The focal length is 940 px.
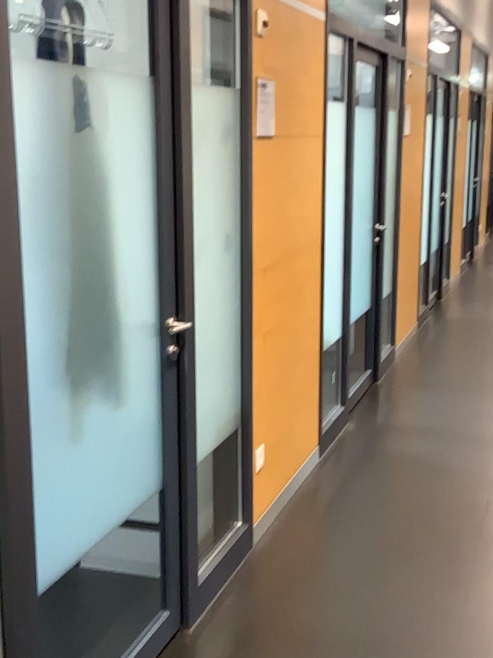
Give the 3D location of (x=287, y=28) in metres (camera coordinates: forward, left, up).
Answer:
(3.71, -0.16, 1.20)

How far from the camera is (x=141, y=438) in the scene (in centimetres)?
279

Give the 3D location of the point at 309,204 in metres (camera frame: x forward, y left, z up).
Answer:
(4.03, -0.27, 0.53)

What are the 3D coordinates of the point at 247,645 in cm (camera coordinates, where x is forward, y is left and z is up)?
(298, 0, -100)

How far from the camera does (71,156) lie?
2.37 meters

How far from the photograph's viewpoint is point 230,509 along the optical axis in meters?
3.62

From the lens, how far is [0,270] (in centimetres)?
193

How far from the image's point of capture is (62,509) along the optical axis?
2.33m

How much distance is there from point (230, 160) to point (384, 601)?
1.63m

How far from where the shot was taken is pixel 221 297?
3314 mm

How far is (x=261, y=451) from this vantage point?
384cm

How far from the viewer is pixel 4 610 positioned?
80.5 inches

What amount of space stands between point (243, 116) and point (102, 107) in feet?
3.06

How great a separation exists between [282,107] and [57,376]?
188 centimetres

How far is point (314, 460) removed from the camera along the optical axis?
4420mm
